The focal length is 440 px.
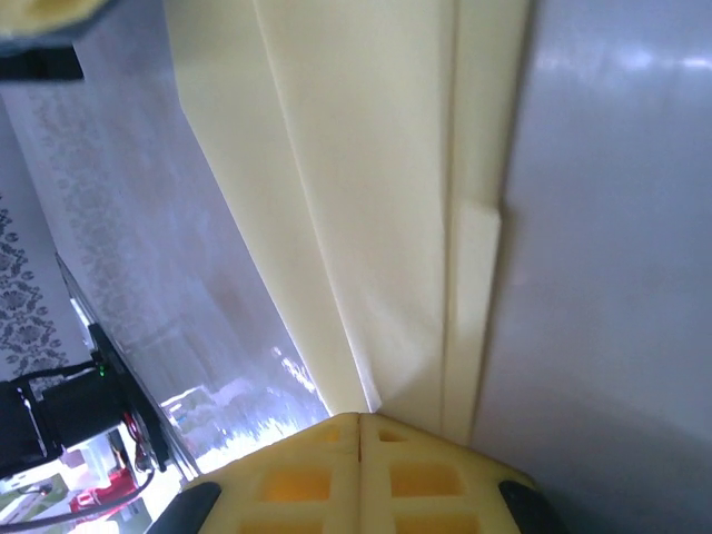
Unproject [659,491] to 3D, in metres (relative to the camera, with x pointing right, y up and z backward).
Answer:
(0.035, -0.025, -0.050)

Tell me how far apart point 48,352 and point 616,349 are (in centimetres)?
80.7

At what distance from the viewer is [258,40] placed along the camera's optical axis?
81 mm

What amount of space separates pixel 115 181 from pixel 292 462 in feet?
0.614

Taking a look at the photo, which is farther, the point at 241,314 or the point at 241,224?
the point at 241,314

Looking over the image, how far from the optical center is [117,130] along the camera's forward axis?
0.174m

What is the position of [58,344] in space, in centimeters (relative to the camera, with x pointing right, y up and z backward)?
(-46.3, -11.3, -67.4)

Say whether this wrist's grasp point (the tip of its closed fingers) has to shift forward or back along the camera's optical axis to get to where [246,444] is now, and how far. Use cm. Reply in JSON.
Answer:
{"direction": "forward", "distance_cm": 8.5}

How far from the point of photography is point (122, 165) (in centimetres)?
18.6

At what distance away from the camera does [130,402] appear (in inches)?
15.45

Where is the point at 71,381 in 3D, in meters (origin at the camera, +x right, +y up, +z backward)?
(-0.268, -0.103, -0.408)

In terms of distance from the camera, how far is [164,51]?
115 mm

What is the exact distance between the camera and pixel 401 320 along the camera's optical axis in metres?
0.074

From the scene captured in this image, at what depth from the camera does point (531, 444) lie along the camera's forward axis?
62mm

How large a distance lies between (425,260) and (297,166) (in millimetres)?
33

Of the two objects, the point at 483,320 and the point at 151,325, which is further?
the point at 151,325

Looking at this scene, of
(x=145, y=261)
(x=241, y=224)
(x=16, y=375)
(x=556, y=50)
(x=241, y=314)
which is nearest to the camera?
(x=556, y=50)

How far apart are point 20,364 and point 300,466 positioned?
768 mm

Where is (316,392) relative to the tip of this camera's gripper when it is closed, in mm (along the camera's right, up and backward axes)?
(-11, 5, -16)

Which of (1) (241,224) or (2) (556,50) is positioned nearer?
(2) (556,50)

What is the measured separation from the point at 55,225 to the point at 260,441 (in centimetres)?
49.5

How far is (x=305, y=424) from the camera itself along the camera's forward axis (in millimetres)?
123

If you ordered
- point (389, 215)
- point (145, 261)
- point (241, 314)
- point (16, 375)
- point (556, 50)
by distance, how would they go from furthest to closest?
point (16, 375)
point (145, 261)
point (241, 314)
point (389, 215)
point (556, 50)

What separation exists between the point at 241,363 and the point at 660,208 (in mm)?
133

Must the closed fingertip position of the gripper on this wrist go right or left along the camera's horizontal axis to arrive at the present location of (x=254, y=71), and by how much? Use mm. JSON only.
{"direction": "left", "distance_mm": 20}

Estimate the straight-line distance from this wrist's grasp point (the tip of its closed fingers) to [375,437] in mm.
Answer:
16

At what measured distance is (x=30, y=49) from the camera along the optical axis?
10.4 centimetres
